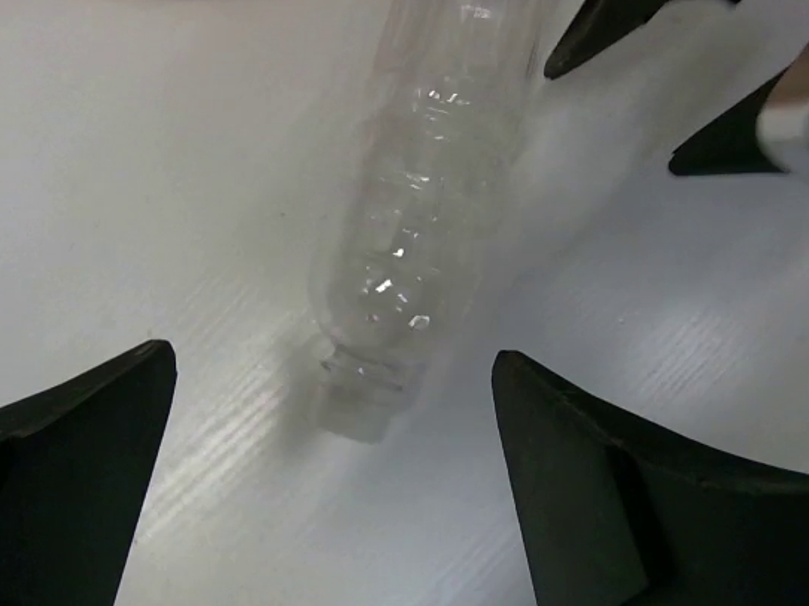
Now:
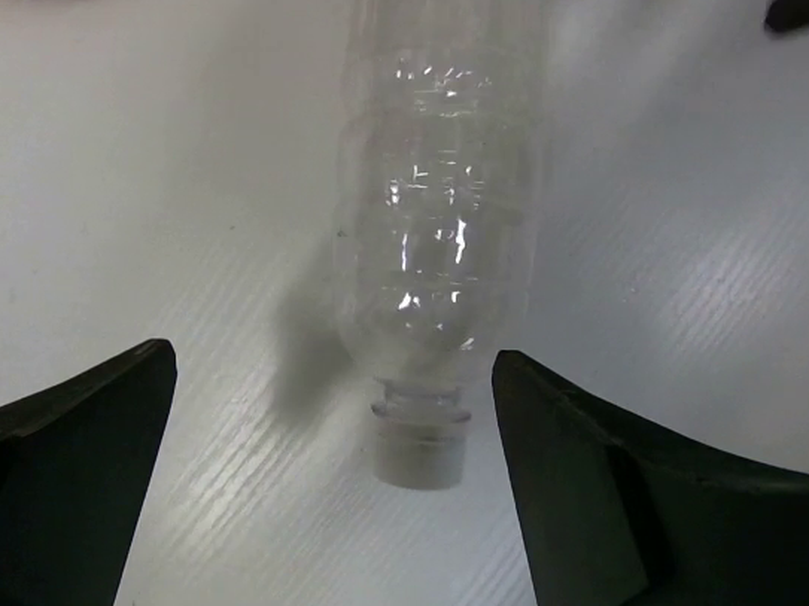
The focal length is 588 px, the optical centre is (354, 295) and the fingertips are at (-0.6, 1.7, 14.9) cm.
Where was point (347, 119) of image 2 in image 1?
[362, 119]
